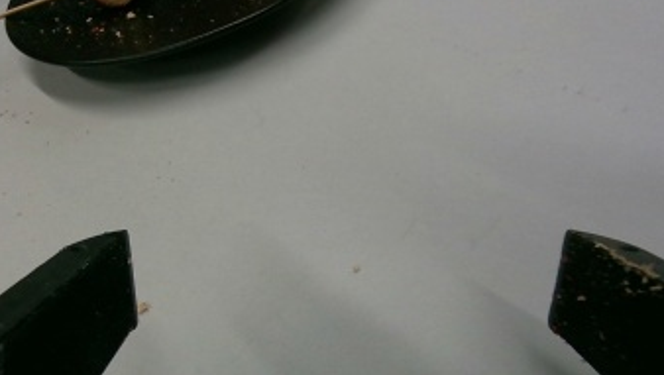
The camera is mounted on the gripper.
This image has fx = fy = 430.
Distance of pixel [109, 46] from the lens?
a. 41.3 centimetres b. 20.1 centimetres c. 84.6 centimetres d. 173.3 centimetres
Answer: b
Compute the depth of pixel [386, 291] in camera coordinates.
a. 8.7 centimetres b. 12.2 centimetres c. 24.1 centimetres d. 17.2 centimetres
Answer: b
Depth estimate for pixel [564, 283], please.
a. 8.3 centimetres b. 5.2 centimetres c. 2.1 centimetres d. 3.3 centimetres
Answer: a
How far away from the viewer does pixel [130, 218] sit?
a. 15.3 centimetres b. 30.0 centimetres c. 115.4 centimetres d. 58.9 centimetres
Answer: a
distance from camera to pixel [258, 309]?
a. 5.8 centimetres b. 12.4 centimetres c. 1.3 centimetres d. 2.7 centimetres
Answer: b
